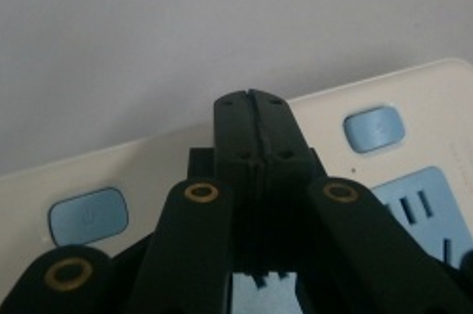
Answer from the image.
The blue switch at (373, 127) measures 1 centimeter across.
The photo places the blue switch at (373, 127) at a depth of 12 centimeters.
